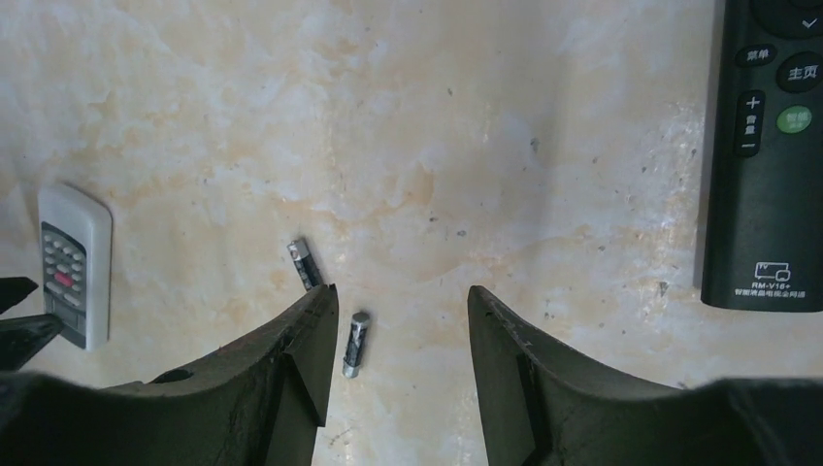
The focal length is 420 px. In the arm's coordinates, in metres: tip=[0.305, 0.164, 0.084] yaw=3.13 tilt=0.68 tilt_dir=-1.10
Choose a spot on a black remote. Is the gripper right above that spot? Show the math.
Black remote: pixel (767, 155)
Where the gripper would land: (451, 241)
Gap right in the picture ≈ 0.117 m
Gap up in the picture ≈ 0.048 m
Picture right, in the arm's axes = (cos(yaw), sin(yaw)) = (cos(3.13), sin(3.13)) = (-1.000, 0.012)
Picture up, in the arm's axes = (-sin(yaw), cos(yaw)) = (-0.012, -1.000)
Move = gap right × picture right + gap up × picture up = 0.117 × (-1.000, 0.012) + 0.048 × (-0.012, -1.000) = (-0.118, -0.047) m
Target = tip + move = (0.305, 0.164) + (-0.118, -0.047) = (0.187, 0.117) m
Distance to move = √((-0.118)² + (-0.047)²) = 0.127 m
Lined up (within 0.02 m)? 0.127 ≥ 0.02, so no
